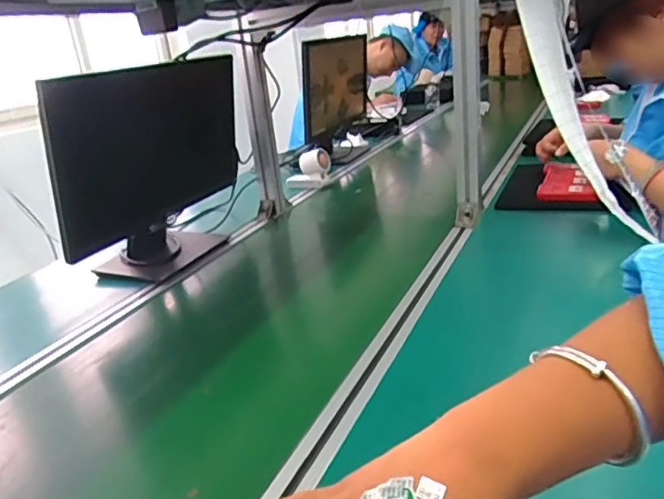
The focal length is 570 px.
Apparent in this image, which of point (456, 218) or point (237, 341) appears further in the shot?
point (237, 341)

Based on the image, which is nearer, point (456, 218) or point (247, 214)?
point (456, 218)

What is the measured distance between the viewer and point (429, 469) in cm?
27.8

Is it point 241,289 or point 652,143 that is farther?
point 241,289

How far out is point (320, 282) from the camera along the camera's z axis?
5.012 feet

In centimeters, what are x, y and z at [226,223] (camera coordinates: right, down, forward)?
(-26.4, -6.6, 142.3)

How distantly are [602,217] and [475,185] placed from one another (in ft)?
0.803

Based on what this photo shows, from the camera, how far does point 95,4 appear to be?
78.9cm

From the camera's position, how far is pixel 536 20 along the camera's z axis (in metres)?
0.878

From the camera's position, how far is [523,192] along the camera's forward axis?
1.158 meters

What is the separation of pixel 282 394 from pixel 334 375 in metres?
0.154

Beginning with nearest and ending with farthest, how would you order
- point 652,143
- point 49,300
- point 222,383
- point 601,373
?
point 601,373
point 652,143
point 222,383
point 49,300

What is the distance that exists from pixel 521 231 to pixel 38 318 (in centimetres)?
186.0

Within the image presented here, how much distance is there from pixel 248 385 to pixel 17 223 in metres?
1.534

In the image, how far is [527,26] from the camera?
35.26 inches

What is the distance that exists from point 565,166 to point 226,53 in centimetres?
79.1

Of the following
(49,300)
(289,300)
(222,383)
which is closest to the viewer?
(222,383)

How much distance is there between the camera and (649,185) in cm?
100.1

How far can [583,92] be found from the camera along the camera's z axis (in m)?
2.407

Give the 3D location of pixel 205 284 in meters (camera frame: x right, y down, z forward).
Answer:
(-0.272, 0.074, 1.219)

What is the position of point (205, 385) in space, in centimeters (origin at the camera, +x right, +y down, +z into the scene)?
(-26.9, 28.9, 120.6)

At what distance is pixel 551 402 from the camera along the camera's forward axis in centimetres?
28.0
